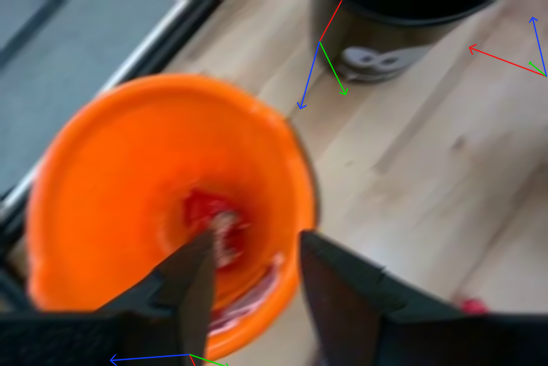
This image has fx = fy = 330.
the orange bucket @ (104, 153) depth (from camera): 22.8 centimetres
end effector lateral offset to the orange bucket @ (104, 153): 9.7 centimetres to the left
